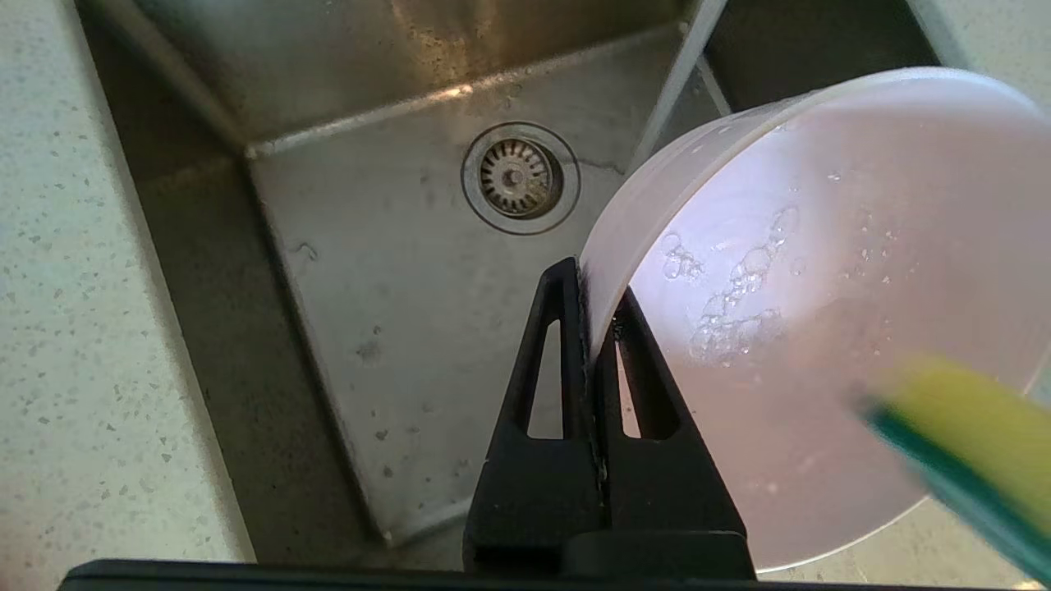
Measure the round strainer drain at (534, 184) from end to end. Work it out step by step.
Physical size ≈ 11.6 cm
Edges: (468, 152), (573, 204)
Apparent size = √((573 - 468)² + (204 - 152)²) = 117 px
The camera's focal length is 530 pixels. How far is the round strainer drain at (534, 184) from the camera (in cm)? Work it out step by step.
Distance from the camera = focal length × physical size / apparent size = 530 × 11.6 / 117 = 52.5 cm
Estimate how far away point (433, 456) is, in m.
0.43
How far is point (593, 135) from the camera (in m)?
0.54
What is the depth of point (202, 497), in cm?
22.9
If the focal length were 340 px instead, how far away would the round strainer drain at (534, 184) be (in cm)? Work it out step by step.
Distance from the camera = focal length × physical size / apparent size = 340 × 11.6 / 117 = 33.7 cm
